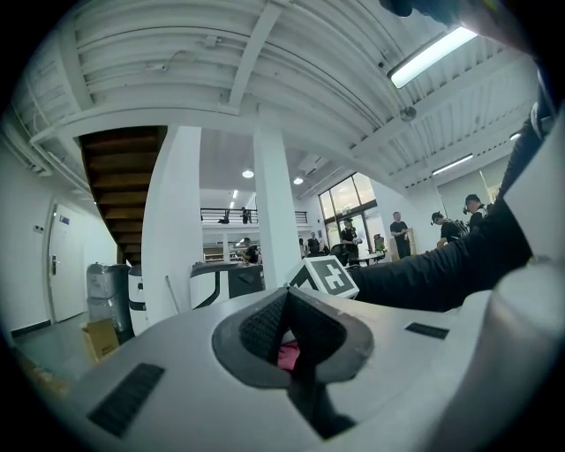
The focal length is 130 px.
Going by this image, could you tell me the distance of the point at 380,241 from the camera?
3.55 metres

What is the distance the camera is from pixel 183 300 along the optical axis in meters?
1.00

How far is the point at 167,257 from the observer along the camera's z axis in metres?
0.91

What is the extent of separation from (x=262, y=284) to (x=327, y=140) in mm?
1959

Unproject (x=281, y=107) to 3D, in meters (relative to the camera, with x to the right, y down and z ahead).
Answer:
(-0.048, -1.281, 1.232)

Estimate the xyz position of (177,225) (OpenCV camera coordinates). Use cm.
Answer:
(-120.8, 5.5, 124.3)

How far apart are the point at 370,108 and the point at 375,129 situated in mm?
444

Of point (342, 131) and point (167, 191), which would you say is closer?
point (167, 191)

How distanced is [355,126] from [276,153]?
4.547 feet

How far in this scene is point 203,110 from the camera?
2.876 ft

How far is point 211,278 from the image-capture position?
3.329ft

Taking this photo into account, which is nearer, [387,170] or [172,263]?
[172,263]

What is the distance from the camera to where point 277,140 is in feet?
3.72

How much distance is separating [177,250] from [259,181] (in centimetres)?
120.7

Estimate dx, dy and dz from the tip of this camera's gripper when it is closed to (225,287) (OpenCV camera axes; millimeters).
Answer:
(-531, 531, 925)

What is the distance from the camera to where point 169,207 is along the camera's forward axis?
1010 millimetres

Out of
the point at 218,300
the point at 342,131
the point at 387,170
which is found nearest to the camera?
the point at 218,300

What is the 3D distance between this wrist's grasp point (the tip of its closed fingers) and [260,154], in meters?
1.14

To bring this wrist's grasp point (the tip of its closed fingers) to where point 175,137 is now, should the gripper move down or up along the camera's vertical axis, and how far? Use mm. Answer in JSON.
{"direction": "up", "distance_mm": 819}

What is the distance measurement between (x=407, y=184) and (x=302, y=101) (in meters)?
4.57

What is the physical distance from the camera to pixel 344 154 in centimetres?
182.5

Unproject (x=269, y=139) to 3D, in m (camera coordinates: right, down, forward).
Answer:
(-0.143, -0.744, 1.096)

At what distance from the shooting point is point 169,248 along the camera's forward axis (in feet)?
3.16

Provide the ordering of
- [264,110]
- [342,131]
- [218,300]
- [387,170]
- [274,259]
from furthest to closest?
1. [387,170]
2. [342,131]
3. [264,110]
4. [218,300]
5. [274,259]

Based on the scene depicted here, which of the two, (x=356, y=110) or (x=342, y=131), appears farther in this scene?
(x=342, y=131)

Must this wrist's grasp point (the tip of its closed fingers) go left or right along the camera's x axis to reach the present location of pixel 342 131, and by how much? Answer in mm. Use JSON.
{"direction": "right", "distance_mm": 805}

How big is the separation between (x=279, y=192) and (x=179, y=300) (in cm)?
132.6
